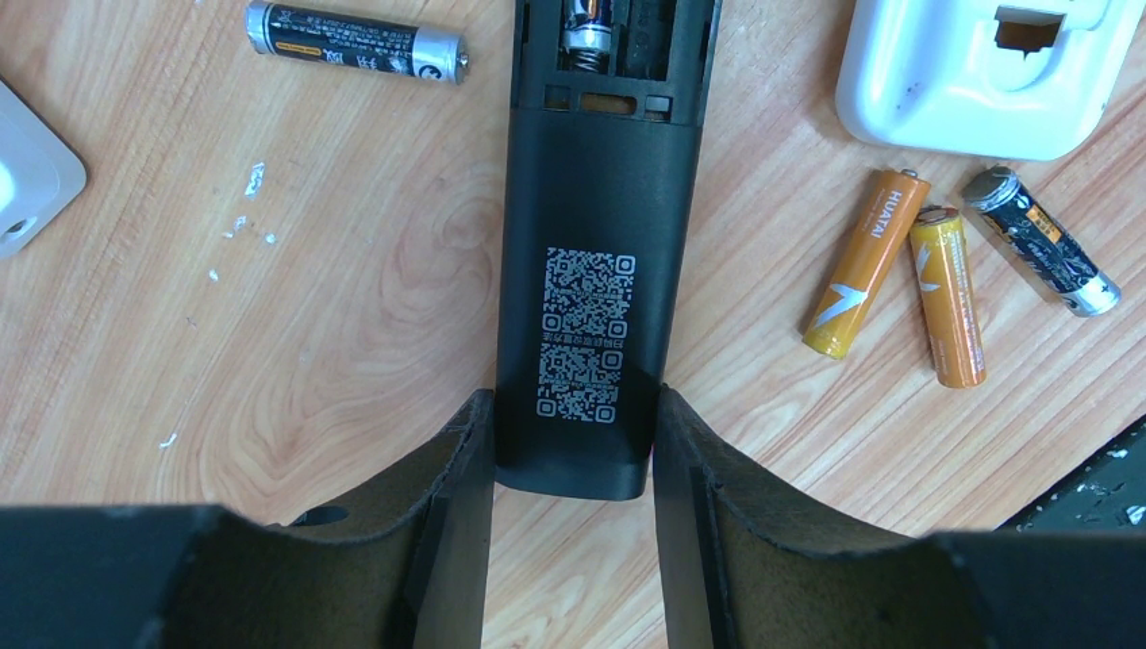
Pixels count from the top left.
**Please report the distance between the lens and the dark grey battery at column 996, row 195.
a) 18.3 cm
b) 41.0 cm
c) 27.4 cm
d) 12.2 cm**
d)

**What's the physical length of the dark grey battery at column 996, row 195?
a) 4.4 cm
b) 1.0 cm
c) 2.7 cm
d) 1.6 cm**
a)

